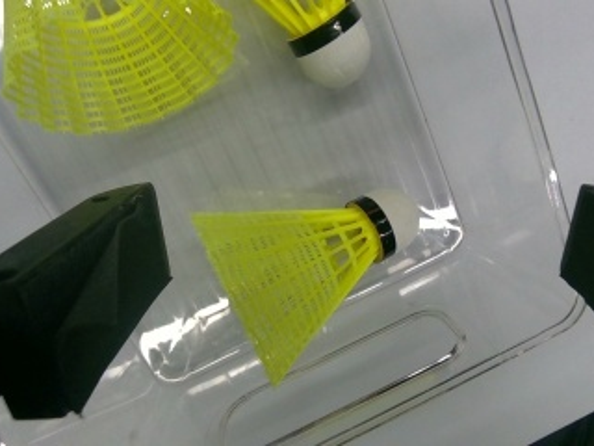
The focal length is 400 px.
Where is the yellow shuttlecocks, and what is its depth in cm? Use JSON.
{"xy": [299, 262], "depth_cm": 13.6}
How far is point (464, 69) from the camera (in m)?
0.172
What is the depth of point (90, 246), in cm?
6.4
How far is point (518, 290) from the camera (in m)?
0.202
